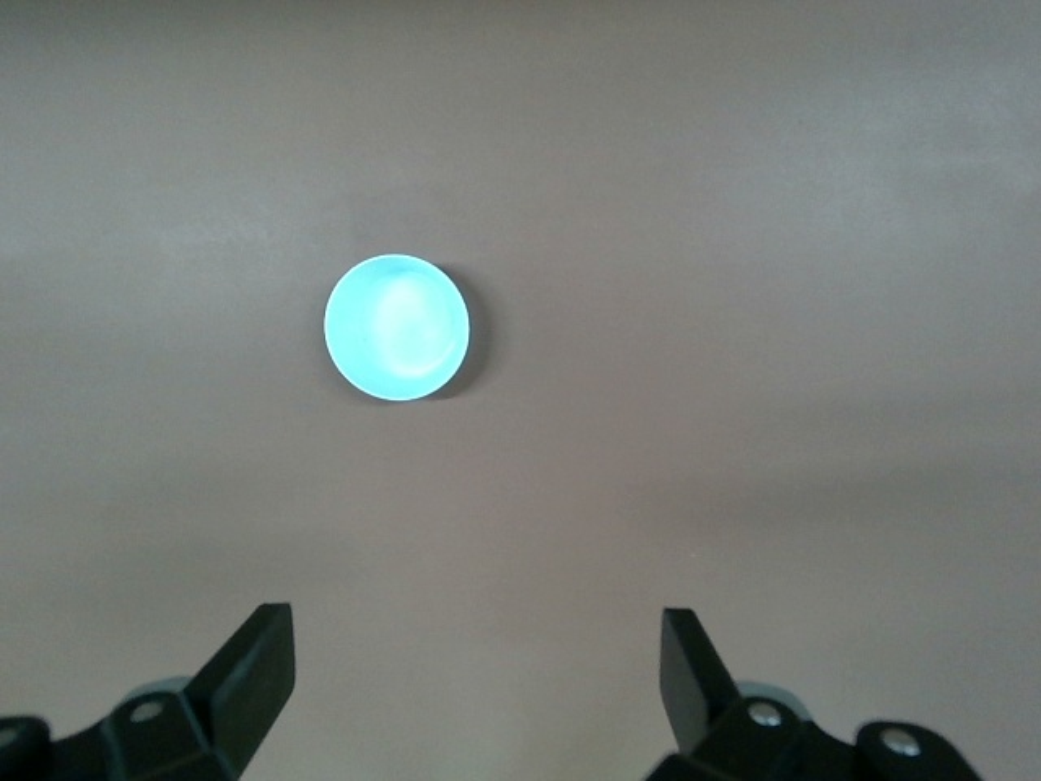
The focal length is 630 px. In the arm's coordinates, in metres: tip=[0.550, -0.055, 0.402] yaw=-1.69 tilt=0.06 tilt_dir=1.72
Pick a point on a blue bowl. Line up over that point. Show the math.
Blue bowl: pixel (396, 309)
Where the gripper would land: (533, 399)
Gap right in the picture ~ -0.121 m
Gap up in the picture ~ 0.081 m
Picture right, in the arm's axes = (cos(yaw), sin(yaw)) = (cos(-1.69), sin(-1.69)) = (-0.119, -0.993)
Picture up, in the arm's axes = (-sin(yaw), cos(yaw)) = (0.993, -0.119)
Move = gap right * picture right + gap up * picture up = -0.121 * (-0.119, -0.993) + 0.081 * (0.993, -0.119) = (0.095, 0.111) m
New position = tip + move = (0.550, -0.055) + (0.095, 0.111) = (0.645, 0.056) m
Distance to move = sqrt(0.095**2 + 0.111**2) = 0.146 m
Already lined up (within 0.02 m)? 0.146 >= 0.02, so no
